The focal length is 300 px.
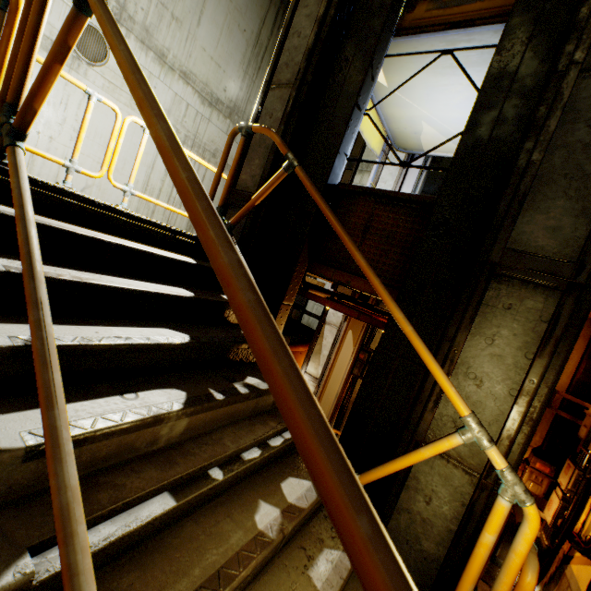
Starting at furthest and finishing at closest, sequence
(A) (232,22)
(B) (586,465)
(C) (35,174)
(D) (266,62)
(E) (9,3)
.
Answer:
(D) (266,62) > (A) (232,22) > (C) (35,174) > (B) (586,465) > (E) (9,3)

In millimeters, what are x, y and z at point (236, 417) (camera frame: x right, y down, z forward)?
(-446, 931, 2248)

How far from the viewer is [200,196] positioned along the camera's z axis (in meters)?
0.85

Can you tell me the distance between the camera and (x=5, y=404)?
1.29 metres

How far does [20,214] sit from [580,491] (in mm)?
8486

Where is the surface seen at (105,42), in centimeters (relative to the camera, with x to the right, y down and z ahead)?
(-439, -585, 684)

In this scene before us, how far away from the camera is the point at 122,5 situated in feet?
22.6

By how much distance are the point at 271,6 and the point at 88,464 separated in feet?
44.2

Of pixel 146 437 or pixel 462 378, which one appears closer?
pixel 146 437

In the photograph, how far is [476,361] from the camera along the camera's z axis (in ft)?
7.40

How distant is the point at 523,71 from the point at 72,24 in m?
3.38

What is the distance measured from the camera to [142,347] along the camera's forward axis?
1831mm

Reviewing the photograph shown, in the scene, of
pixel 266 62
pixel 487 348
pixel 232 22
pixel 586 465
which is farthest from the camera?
pixel 266 62

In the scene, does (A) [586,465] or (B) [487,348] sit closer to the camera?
(B) [487,348]

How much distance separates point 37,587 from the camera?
3.30ft

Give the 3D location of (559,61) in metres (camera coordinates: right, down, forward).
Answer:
(1.98, -1.76, 2.22)

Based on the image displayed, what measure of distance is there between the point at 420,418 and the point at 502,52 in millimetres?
3339

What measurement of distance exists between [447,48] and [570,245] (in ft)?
10.5

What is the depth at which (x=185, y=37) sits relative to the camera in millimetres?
8164

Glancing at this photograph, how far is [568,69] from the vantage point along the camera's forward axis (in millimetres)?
2131

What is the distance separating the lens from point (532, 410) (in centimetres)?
206

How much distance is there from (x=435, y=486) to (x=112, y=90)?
9954 mm

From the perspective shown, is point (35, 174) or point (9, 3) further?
point (35, 174)
